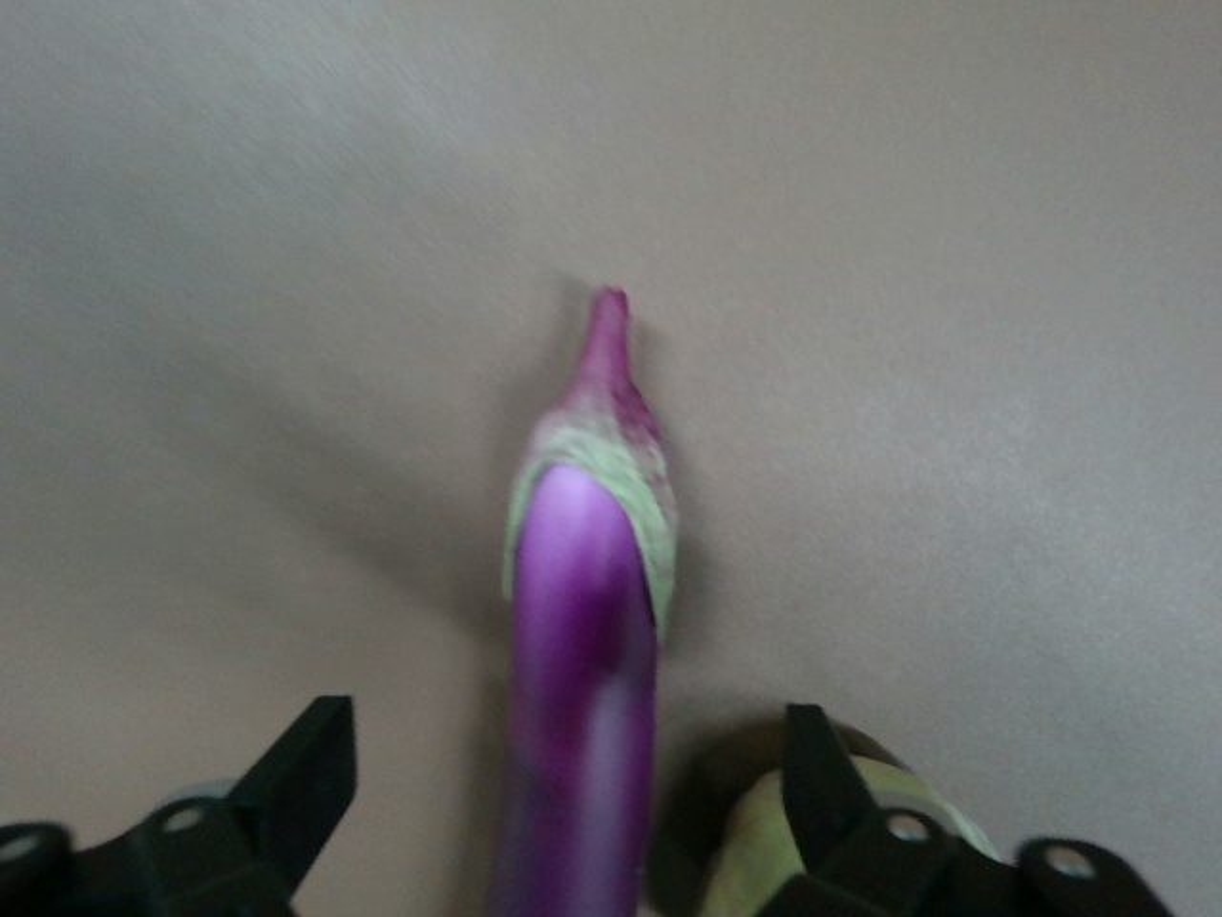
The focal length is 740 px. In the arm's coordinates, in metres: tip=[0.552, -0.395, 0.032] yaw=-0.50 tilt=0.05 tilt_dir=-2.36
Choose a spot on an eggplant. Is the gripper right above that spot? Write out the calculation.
Eggplant: at (573, 669)
Going straight down, the gripper lands at: (570, 746)
Offset right in the image ≈ 0.002 m
Offset up in the image ≈ 0.020 m
Image right, in the arm's axes = (cos(yaw), sin(yaw)) = (cos(-0.50), sin(-0.50)) = (0.878, -0.479)
Image up, in the arm's axes = (-sin(yaw), cos(yaw)) = (0.479, 0.878)
Move = offset right × image right + offset up × image up = 0.002 × (0.878, -0.479) + 0.020 × (0.479, 0.878) = (0.011, 0.017) m
Goal = tip + move = (0.552, -0.395) + (0.011, 0.017) = (0.563, -0.378) m
Distance to move = √(0.011² + 0.017²) = 0.02025 m
Lined up (within 0.02 m)? 0.02025 ≥ 0.02, so no
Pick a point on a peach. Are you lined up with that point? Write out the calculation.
Peach: at (753, 853)
Going straight down, the gripper lands at: (570, 746)
Offset right in the image ≈ 0.041 m
Offset up in the image ≈ -0.030 m
Image right, in the arm's axes = (cos(yaw), sin(yaw)) = (cos(-0.50), sin(-0.50)) = (0.878, -0.479)
Image up, in the arm's axes = (-sin(yaw), cos(yaw)) = (0.479, 0.878)
Move = offset right × image right + offset up × image up = 0.041 × (0.878, -0.479) + (-0.030) × (0.479, 0.878) = (0.022, -0.046) m
Goal = tip + move = (0.552, -0.395) + (0.022, -0.046) = (0.574, -0.441) m
Distance to move = √(0.022² + (-0.046)²) = 0.051 m
Lined up (within 0.02 m)? 0.051 ≥ 0.02, so no
